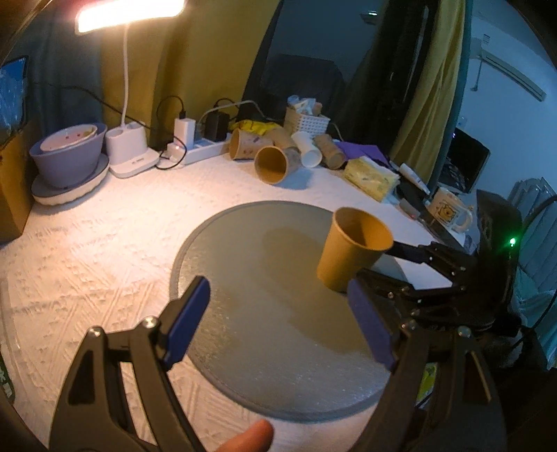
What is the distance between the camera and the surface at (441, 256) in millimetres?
180
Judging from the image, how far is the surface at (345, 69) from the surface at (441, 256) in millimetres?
944
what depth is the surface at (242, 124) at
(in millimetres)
499
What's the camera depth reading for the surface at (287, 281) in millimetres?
235
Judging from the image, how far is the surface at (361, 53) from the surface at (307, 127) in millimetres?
716
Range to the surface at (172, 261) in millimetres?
216
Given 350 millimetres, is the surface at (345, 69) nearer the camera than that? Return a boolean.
false
